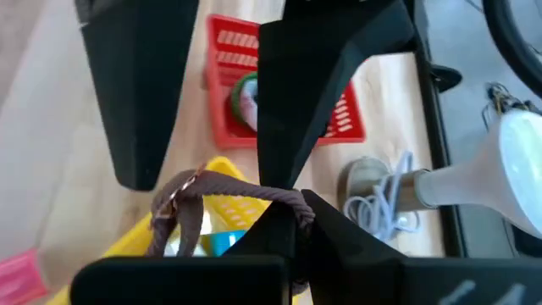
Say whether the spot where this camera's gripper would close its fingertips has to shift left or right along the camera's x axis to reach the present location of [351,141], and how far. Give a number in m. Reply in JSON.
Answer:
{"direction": "right", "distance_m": 0.067}

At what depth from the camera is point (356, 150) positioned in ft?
1.145

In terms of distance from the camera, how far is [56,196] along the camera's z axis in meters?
0.191

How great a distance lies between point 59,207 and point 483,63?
3815 mm

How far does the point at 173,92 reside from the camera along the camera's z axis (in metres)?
0.058

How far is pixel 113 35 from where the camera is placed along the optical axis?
55 millimetres

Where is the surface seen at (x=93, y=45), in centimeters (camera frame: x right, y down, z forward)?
(-3.9, -2.4, 6.0)

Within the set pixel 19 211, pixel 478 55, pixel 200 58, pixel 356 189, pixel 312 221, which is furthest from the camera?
pixel 478 55

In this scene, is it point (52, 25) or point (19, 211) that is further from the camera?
point (52, 25)

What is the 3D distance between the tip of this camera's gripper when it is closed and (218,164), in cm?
10.0

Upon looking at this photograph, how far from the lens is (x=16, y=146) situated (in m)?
0.188

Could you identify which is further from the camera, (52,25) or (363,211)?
(363,211)

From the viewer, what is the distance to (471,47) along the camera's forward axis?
9.551 ft

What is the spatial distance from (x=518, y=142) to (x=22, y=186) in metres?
0.336

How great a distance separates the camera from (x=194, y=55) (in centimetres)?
27.4

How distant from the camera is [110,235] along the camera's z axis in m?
0.200

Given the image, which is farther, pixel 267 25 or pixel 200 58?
pixel 200 58

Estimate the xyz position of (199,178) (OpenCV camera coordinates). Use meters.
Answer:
(-0.025, 0.008, 0.094)

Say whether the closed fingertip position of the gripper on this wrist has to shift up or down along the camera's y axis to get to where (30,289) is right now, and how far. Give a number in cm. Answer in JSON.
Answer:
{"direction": "down", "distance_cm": 5.6}

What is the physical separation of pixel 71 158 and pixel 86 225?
0.051 meters

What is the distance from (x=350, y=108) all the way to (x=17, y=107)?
0.279 meters

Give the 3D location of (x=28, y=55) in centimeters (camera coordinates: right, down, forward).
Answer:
(-18.4, -7.5, 20.7)

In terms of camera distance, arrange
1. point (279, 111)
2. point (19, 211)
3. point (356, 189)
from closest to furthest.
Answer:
point (279, 111), point (19, 211), point (356, 189)

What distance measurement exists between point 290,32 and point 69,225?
0.195 meters

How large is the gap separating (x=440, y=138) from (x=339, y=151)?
20.2 centimetres

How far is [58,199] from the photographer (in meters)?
0.191

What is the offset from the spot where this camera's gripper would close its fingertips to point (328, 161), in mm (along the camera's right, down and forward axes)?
(55, -11, 212)
